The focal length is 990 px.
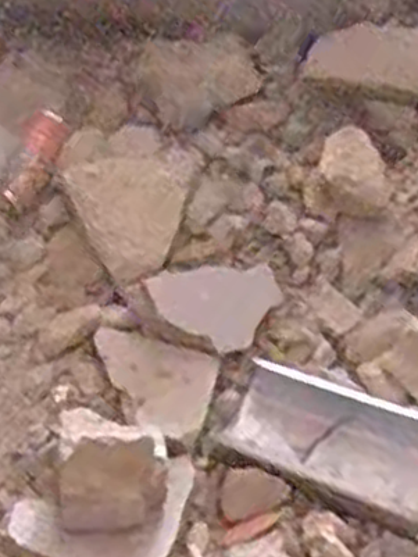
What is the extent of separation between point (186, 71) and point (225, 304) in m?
0.224

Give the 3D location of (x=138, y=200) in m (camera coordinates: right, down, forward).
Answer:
(-0.057, -0.063, 0.793)

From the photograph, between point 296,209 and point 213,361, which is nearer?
point 213,361

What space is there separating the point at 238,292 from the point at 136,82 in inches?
8.52

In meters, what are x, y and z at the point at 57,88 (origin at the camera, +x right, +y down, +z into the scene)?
(-0.129, -0.162, 0.828)

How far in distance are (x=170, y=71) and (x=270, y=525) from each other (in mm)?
398

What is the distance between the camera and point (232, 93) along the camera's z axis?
852 millimetres

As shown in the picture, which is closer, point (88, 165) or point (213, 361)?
point (213, 361)

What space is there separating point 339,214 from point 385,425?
18.1cm

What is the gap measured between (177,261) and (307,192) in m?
0.130

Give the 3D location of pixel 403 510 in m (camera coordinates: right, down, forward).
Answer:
(0.127, 0.153, 0.676)

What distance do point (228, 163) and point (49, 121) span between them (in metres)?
0.155

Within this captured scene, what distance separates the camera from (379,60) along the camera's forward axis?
2.834 ft

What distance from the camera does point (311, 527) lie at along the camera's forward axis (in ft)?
2.154

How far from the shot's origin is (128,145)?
82.6 centimetres

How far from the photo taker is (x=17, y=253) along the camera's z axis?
768mm

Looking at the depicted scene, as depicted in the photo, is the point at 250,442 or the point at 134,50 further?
the point at 134,50

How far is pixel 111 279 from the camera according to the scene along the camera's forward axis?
0.760m

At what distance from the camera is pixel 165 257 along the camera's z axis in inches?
30.18

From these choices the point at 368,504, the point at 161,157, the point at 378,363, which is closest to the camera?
the point at 368,504

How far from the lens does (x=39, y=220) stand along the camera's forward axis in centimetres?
78.4

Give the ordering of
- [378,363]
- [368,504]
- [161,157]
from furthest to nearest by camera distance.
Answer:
[161,157]
[378,363]
[368,504]

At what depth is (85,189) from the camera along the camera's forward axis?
79.9 centimetres
